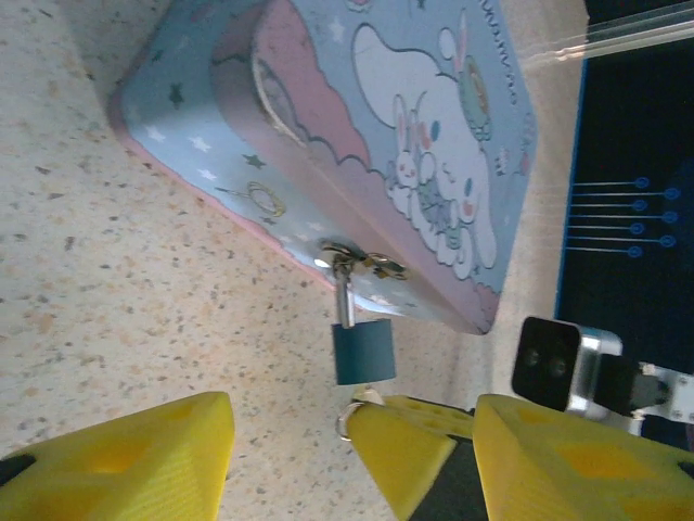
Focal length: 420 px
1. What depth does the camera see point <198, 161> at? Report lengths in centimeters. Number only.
12.5
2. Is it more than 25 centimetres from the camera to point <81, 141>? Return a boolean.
False
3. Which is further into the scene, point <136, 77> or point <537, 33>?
point <537, 33>
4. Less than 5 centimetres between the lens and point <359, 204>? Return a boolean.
False
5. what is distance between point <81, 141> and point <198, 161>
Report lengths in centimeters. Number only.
3.8
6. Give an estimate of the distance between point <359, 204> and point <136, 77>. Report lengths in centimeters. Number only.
7.7
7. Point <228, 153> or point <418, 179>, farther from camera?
point <418, 179>
